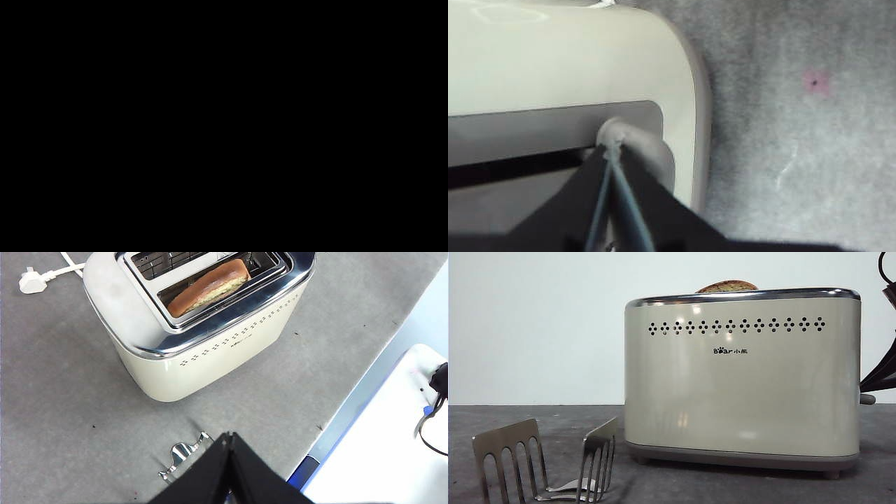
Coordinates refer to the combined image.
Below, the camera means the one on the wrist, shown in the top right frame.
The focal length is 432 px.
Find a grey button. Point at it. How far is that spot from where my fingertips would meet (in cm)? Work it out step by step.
Where the fingertips would meet: at (620, 152), depth ≈ 13.4 cm
Grey button: at (644, 139), depth ≈ 14.4 cm
Forward = object depth - fingertip depth = 14.4 - 13.4 = 1.0 cm
Right of the fingertips ≈ 0.8 cm
Down from the fingertips ≈ -0.2 cm
Straight-line distance = sqrt(forward^2 + right^2 + down^2) = sqrt(1.0^2 + 0.8^2 + (-0.2)^2) = 1.3 cm
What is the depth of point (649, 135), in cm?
14.8
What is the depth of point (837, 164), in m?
0.161
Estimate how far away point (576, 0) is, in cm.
29.6
